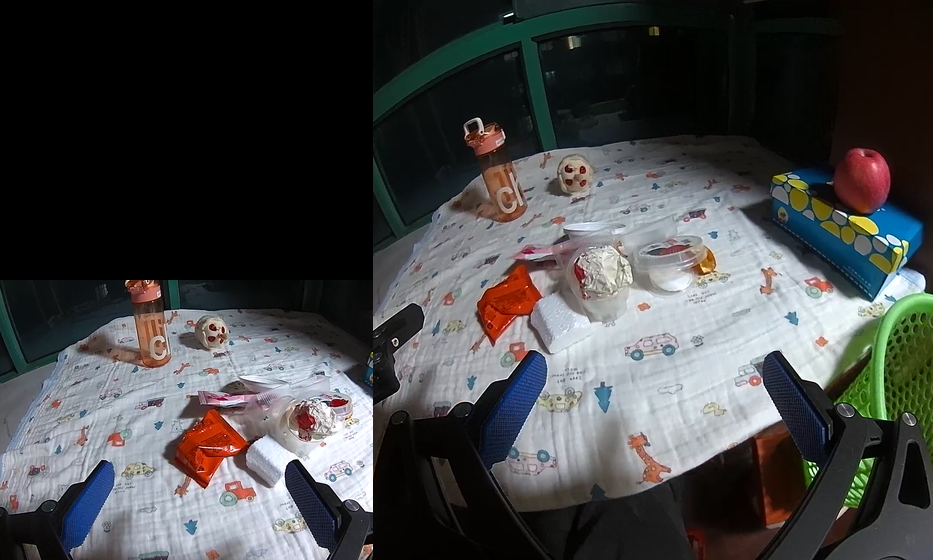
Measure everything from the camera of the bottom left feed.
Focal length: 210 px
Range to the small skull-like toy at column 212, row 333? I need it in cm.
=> about 50.0 centimeters
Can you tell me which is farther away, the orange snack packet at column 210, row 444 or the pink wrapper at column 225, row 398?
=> the pink wrapper
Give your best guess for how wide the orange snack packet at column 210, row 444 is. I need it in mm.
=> about 64 millimeters
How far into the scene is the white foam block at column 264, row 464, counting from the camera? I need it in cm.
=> about 25.1 centimeters
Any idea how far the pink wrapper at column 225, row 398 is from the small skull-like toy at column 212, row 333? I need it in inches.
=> about 9.5 inches
